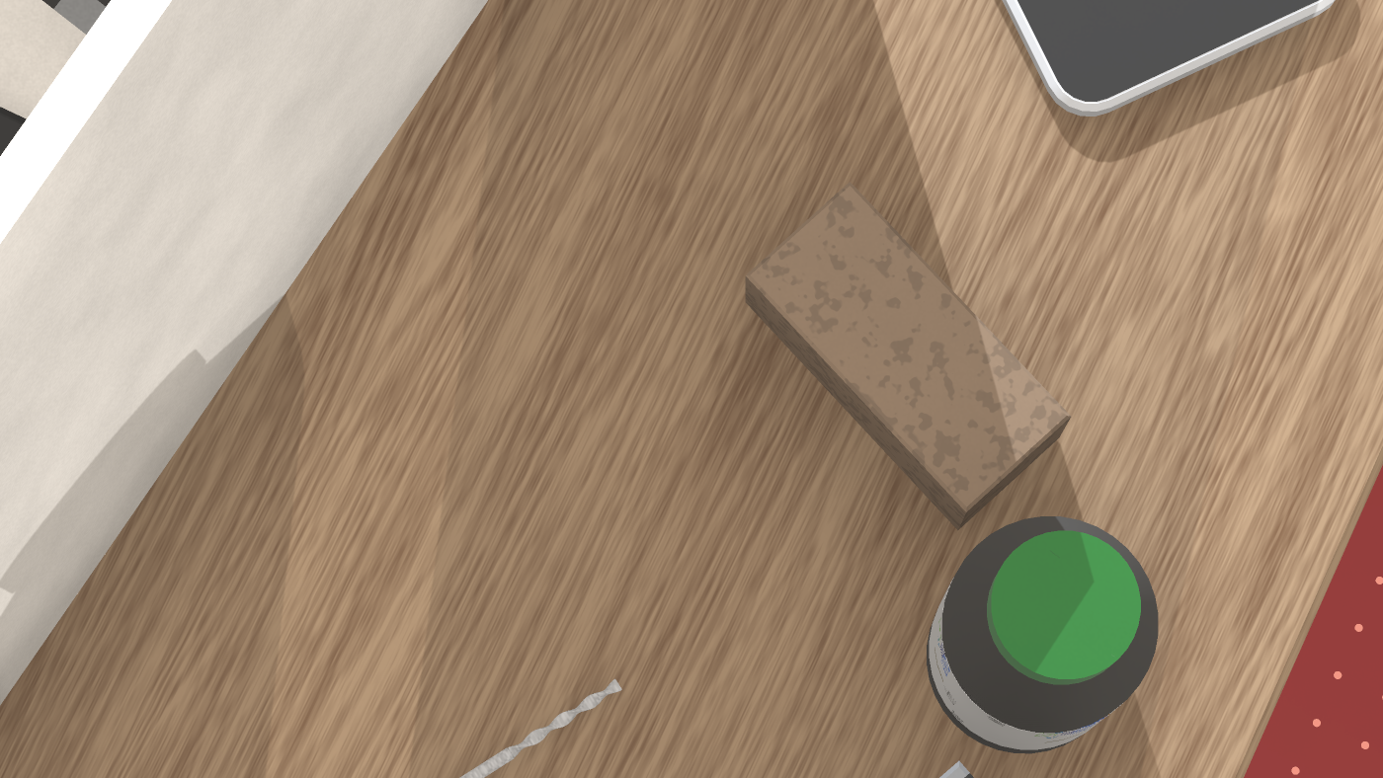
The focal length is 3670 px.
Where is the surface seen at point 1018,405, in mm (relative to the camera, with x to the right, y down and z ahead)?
(73, 4, 823)

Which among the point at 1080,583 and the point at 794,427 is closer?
the point at 1080,583

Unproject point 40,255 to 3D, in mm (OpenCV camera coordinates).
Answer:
(-119, -24, 668)

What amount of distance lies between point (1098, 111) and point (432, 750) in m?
0.216

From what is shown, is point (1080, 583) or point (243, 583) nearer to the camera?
point (1080, 583)

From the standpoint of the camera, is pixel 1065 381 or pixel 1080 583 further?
pixel 1065 381

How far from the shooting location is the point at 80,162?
65.7cm

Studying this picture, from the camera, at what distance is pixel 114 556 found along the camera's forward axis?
0.856 m

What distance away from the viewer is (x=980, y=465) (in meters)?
0.821

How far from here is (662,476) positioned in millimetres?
857

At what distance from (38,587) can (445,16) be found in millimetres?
160

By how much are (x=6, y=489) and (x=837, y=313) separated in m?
0.195

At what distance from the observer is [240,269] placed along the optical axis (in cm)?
81.1

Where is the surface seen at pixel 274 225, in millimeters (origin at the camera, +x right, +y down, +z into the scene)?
(-93, -36, 816)

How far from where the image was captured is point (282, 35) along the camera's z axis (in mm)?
729

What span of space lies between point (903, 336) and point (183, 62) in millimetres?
210

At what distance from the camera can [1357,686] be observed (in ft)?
5.154

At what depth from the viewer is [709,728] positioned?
0.847 meters

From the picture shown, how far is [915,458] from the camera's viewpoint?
82.3 cm

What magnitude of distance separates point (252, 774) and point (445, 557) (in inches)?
2.63

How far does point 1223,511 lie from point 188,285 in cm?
24.7
